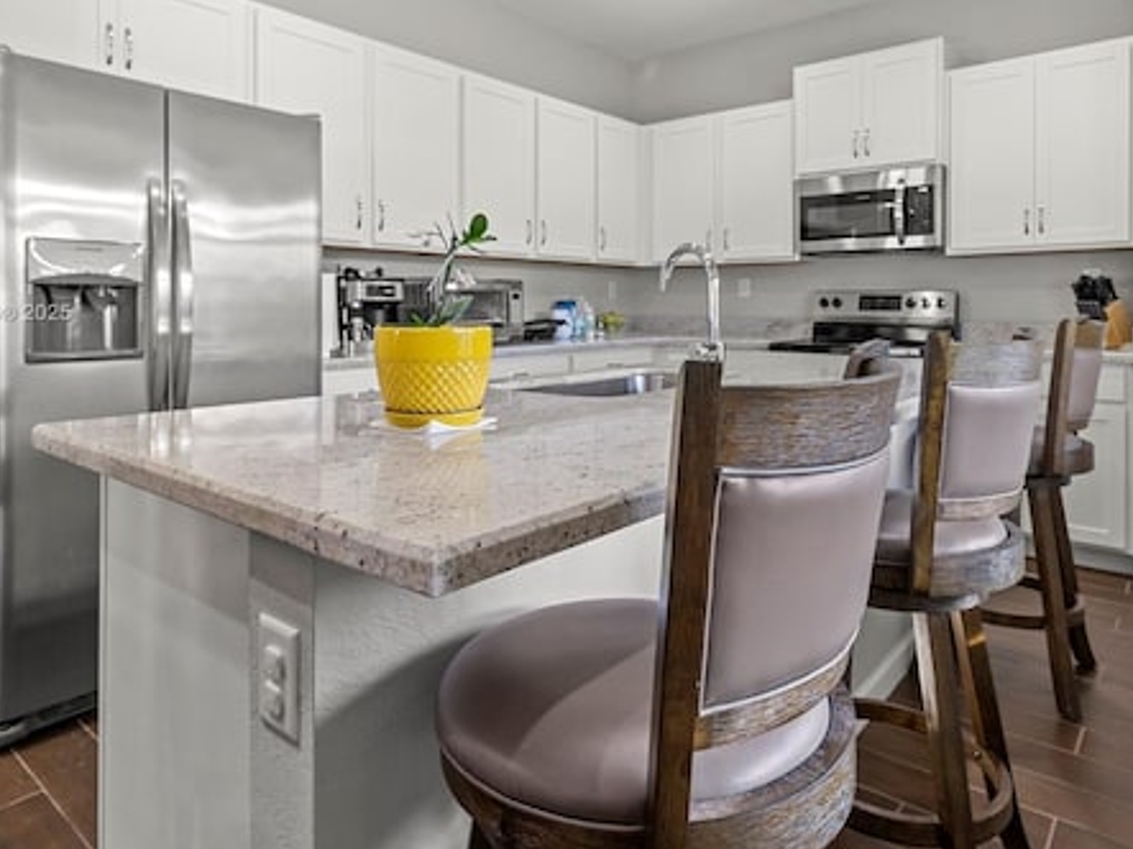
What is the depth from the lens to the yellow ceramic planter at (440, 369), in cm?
127.8
